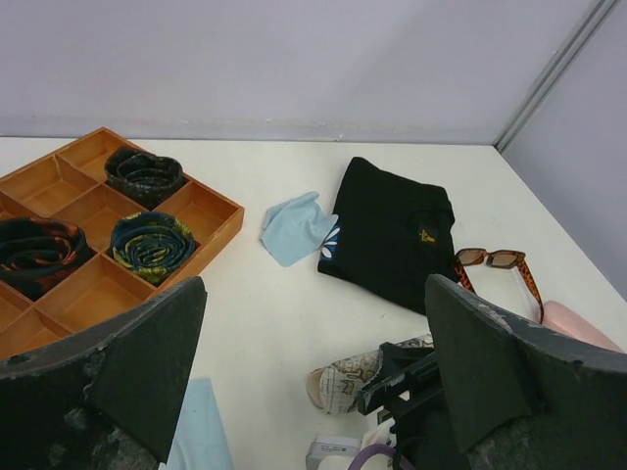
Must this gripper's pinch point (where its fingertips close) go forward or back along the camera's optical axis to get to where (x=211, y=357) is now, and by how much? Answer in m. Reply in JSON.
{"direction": "forward", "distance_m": 0.296}

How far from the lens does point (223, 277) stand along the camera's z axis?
20.41 inches

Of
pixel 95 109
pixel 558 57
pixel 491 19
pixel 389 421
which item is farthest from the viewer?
pixel 558 57

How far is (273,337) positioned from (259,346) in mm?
22

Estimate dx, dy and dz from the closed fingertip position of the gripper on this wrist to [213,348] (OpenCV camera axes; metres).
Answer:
(-0.124, 0.116, 0.305)

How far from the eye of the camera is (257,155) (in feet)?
2.290

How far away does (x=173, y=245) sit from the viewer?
0.480 meters

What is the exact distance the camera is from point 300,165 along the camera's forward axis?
2.329 feet

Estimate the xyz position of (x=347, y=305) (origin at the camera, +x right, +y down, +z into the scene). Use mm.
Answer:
(39, 101, 540)

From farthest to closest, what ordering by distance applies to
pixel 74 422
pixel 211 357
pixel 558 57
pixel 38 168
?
1. pixel 558 57
2. pixel 38 168
3. pixel 211 357
4. pixel 74 422

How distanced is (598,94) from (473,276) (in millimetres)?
492

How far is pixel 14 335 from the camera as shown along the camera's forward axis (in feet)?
1.250

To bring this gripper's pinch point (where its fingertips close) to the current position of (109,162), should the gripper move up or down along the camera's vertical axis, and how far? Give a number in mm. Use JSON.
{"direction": "up", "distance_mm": 113}

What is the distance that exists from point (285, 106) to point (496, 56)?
0.447 m

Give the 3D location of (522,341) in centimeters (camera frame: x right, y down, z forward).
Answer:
(4.4, 2.3, 8.2)

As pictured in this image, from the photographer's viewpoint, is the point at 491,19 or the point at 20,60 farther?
the point at 491,19

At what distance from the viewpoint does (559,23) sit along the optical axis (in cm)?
76.2

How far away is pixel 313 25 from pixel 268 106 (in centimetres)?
15.9

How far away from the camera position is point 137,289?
1.469ft

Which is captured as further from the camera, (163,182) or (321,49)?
(321,49)

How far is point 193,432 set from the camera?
0.391 m

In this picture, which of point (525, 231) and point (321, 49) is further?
point (525, 231)

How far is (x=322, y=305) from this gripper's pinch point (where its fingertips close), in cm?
38.9

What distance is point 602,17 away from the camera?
74.8 cm

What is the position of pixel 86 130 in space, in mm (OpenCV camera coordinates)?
(-390, -174, 633)

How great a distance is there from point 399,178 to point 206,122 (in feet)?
1.214

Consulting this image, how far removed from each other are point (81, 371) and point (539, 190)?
102.1 centimetres
